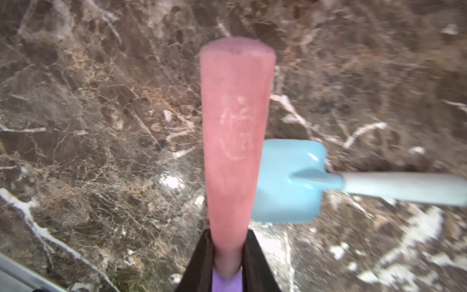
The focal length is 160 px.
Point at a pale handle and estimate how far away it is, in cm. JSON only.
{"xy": [373, 186], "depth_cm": 14.2}
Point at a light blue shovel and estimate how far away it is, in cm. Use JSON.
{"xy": [294, 178], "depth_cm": 15.4}
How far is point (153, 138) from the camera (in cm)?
15.6
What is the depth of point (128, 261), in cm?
17.3
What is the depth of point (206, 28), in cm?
14.4
